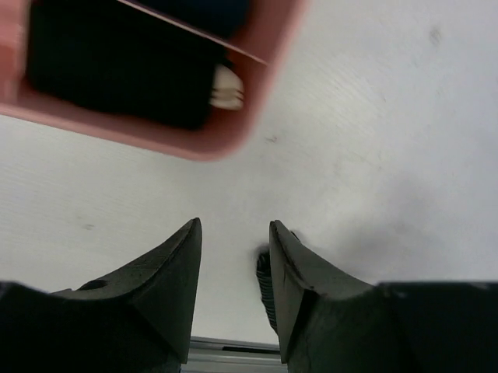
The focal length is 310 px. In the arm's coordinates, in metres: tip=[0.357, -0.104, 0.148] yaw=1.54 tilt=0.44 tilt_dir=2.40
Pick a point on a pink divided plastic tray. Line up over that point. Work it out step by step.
Pink divided plastic tray: pixel (258, 47)
Spot straight below the gripper: (196, 130)
Offset right in the picture ≈ 0.035 m
Offset up in the picture ≈ 0.070 m
Picture right, in the arm's axes = (cos(yaw), sin(yaw)) = (cos(1.54), sin(1.54)) = (0.031, 1.000)
Picture up, in the arm's axes = (-sin(yaw), cos(yaw)) = (-1.000, 0.031)
Move = offset right * picture right + offset up * picture up = 0.035 * (0.031, 1.000) + 0.070 * (-1.000, 0.031) = (-0.069, 0.037) m
Target = tip + move = (0.357, -0.104) + (-0.069, 0.037) = (0.288, -0.067) m
Length of the move = sqrt((-0.069)^2 + 0.037^2) = 0.078 m
Lined up already (within 0.02 m)? 0.078 >= 0.02, so no
